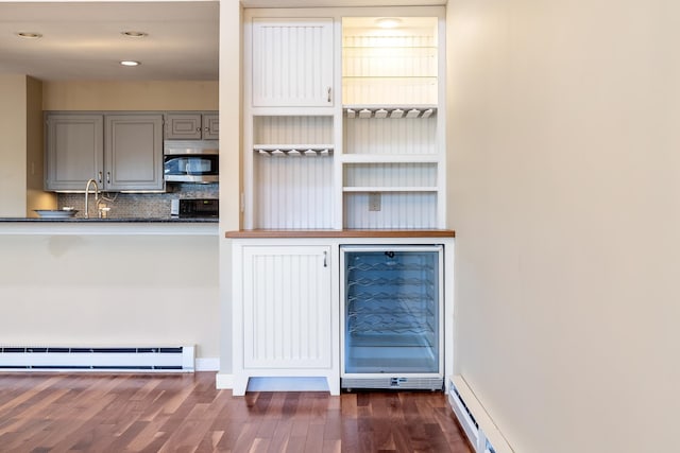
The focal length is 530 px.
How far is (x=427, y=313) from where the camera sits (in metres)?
3.14

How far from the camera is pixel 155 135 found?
554cm

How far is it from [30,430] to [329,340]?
1496mm

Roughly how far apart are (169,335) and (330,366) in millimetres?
1134

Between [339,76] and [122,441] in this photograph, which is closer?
[122,441]

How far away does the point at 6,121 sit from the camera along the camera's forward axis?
5234 mm

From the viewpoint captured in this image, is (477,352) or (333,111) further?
(333,111)

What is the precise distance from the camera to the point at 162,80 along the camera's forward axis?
5.55 meters

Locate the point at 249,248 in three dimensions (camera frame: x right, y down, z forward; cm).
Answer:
(-51, 12, 297)

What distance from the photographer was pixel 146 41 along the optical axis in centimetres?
423

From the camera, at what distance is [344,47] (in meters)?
3.46

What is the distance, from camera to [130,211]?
5.86 m

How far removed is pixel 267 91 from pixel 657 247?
8.63 ft

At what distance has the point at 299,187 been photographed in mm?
3459

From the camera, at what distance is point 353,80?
3.46 m

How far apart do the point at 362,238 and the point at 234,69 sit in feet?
4.07

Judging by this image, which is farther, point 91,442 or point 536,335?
point 91,442

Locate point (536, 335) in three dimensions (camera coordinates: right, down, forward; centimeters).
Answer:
(59, 33, 160)

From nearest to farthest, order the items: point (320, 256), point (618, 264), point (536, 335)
point (618, 264)
point (536, 335)
point (320, 256)

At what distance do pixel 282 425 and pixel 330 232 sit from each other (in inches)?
40.7

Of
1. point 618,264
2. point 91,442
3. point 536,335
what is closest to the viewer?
point 618,264

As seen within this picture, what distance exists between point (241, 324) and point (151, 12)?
6.56ft

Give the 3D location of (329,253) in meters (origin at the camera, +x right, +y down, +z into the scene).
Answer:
(-0.06, 0.15, 2.97)
